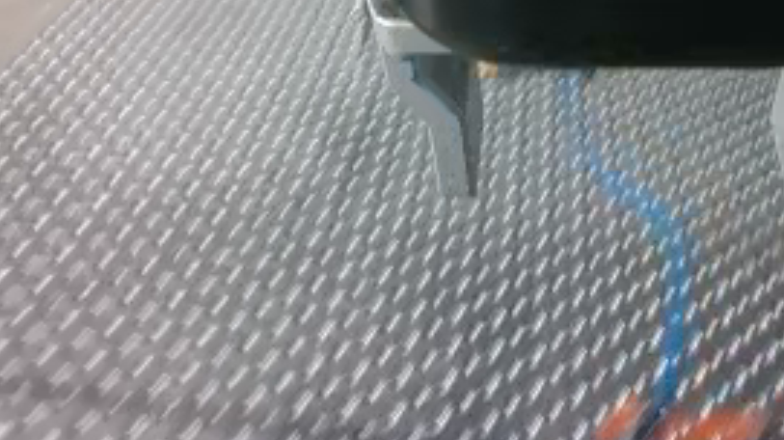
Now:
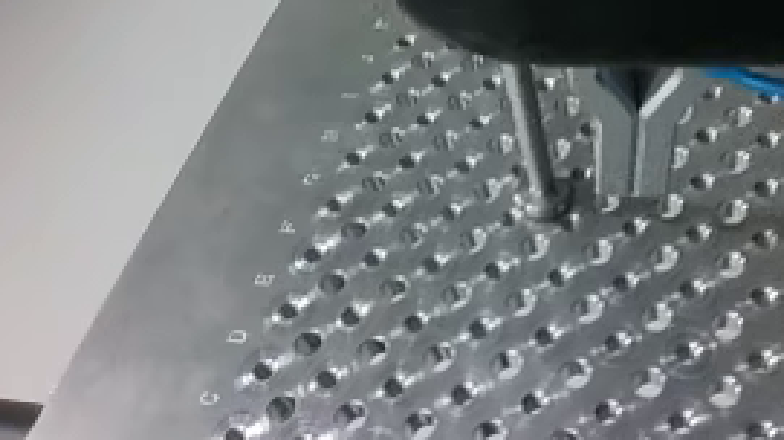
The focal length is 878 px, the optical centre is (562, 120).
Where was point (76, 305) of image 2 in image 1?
out of view
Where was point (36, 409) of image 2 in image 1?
out of view
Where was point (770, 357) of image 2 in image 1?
out of view
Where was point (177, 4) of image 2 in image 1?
out of view
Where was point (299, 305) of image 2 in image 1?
out of view
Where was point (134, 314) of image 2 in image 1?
out of view
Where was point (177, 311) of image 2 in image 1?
out of view
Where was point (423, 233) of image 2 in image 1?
out of view
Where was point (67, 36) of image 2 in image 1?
out of view
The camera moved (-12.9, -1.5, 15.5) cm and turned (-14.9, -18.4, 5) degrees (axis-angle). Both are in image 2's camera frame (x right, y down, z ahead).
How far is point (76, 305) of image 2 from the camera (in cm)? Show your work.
In image 1: out of view, so can't triangulate
Depth ≈ 115.2 cm
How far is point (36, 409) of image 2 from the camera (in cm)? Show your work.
In image 1: out of view, so can't triangulate
Depth ≈ 29.0 cm
